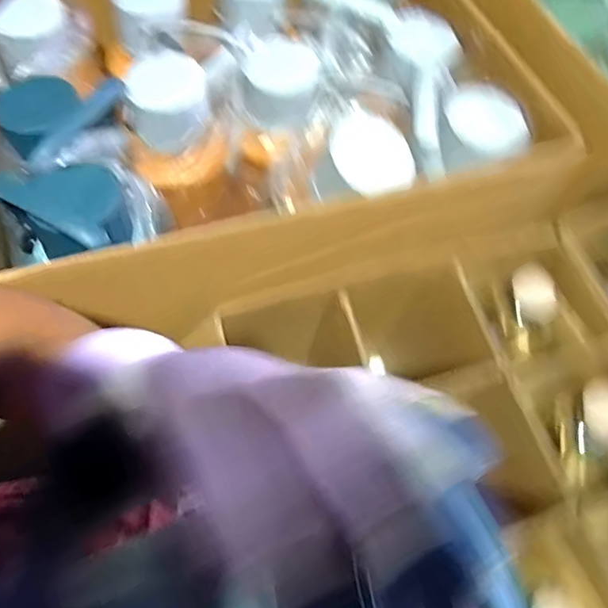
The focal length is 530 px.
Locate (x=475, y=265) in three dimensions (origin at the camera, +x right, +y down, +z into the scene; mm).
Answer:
(205, -49, 657)

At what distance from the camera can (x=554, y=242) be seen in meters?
0.662

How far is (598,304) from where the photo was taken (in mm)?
637

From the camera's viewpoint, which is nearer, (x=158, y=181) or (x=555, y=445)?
(x=555, y=445)

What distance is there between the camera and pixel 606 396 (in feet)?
1.893

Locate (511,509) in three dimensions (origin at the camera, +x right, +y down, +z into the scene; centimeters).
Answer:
(21.0, 20.7, 58.0)

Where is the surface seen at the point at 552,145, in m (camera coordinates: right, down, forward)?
(0.283, -0.184, 0.620)

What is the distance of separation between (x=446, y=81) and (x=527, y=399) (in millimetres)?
403

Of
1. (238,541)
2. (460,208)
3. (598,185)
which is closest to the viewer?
(238,541)

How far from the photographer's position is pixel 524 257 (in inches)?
25.96

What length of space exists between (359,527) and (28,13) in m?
0.821

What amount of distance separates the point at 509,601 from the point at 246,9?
78.6 cm

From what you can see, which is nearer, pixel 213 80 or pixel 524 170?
pixel 524 170

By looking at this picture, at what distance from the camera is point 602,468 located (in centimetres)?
60.5

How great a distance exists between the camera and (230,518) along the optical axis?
113 mm

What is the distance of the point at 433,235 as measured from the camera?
633mm

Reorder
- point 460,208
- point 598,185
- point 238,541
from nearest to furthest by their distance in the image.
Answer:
point 238,541
point 460,208
point 598,185

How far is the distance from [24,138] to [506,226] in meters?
0.581

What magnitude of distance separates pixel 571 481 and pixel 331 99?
533 mm

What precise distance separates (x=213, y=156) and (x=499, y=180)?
362mm

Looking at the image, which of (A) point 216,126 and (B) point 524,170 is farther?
(A) point 216,126

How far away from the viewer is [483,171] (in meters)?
0.626

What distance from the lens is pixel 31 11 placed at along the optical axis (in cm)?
67.5
